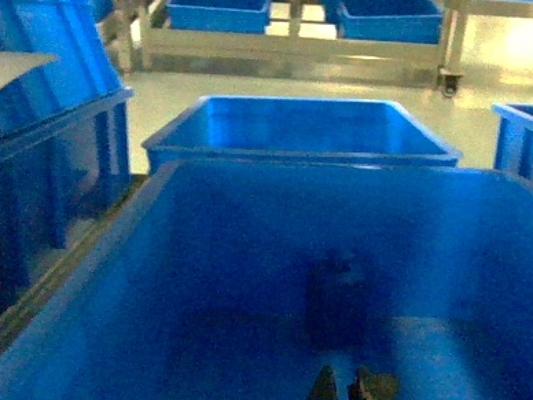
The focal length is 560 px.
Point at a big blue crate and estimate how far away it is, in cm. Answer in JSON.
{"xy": [224, 127], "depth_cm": 93.6}
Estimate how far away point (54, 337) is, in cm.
22.4
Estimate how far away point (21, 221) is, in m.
0.56
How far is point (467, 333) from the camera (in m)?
0.53
